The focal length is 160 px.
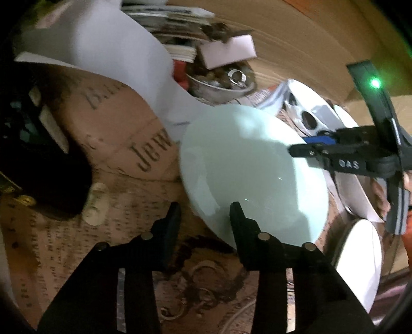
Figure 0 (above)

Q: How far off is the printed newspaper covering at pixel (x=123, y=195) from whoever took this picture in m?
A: 0.12 m.
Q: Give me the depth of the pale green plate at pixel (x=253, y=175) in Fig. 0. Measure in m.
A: 0.16 m.
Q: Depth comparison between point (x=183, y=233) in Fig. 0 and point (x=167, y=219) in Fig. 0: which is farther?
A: Point (x=183, y=233) in Fig. 0.
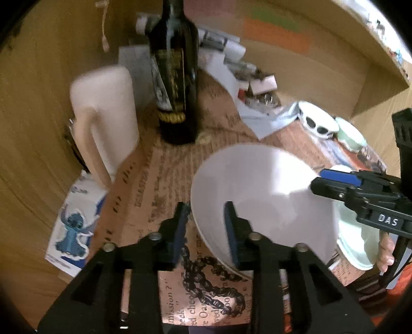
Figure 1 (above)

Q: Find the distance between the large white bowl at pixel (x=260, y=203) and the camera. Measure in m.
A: 0.16 m.
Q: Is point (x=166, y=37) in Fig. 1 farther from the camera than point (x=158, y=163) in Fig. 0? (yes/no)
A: Yes.
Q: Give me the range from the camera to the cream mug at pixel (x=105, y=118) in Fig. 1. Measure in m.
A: 0.14 m.
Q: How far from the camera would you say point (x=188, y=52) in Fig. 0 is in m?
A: 0.12 m.
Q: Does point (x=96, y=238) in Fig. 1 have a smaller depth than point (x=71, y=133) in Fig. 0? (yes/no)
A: No.
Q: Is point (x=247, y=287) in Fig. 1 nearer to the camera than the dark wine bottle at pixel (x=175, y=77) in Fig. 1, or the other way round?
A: Point (x=247, y=287) in Fig. 1.
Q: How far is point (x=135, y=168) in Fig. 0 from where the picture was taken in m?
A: 0.11 m.
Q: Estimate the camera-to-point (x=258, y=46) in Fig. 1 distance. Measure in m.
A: 0.32 m.
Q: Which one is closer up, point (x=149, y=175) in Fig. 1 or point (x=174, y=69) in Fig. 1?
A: Point (x=174, y=69) in Fig. 1.
